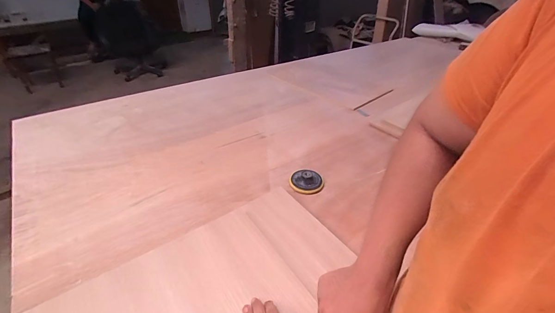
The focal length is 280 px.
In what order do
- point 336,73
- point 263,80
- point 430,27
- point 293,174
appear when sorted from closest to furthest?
point 293,174, point 263,80, point 336,73, point 430,27

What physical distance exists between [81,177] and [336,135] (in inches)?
31.95

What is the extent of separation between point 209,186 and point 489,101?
0.68 meters

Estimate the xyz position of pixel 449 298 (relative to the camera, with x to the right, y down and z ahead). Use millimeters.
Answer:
(141, 116, 232)

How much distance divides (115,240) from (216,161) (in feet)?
1.15

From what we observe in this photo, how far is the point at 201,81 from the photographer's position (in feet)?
4.56

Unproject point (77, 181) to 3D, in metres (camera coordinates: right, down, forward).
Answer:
(-0.574, 0.072, 0.810)

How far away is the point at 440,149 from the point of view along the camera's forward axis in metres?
0.38

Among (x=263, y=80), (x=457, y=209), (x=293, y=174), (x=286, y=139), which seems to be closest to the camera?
(x=457, y=209)

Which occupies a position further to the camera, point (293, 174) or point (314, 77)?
point (314, 77)

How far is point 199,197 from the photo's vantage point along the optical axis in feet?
2.51

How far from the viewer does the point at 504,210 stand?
0.18m

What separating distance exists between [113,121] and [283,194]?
76.0 centimetres

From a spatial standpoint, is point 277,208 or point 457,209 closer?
point 457,209

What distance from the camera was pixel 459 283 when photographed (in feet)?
0.72

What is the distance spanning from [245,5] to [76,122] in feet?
5.97

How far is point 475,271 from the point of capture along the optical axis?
203 mm

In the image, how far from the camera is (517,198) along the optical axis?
0.18 meters

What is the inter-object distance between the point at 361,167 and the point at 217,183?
44.2 centimetres

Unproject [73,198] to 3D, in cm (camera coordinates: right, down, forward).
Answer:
(-55.1, 11.4, 76.3)

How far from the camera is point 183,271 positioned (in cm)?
54.4

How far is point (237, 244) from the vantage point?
0.60m

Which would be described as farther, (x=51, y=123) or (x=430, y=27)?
(x=430, y=27)
